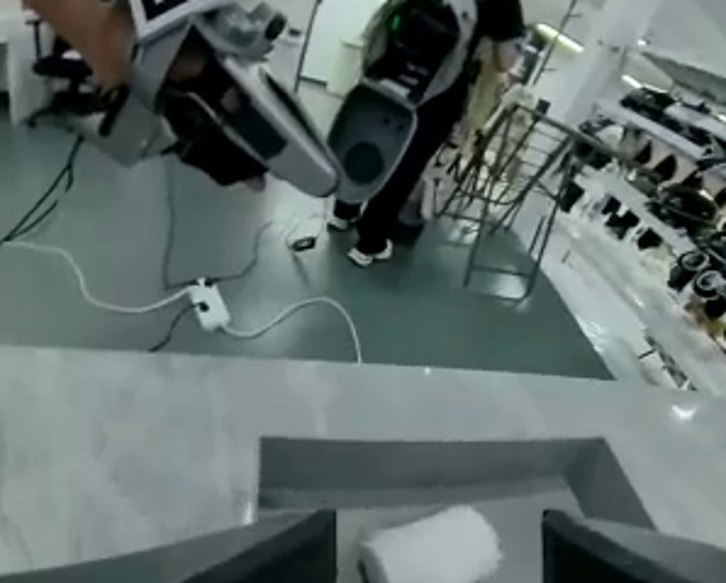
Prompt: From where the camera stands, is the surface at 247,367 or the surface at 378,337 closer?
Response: The surface at 247,367

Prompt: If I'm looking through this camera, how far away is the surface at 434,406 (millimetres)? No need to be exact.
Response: 279 millimeters

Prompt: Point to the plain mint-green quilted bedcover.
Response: Not visible

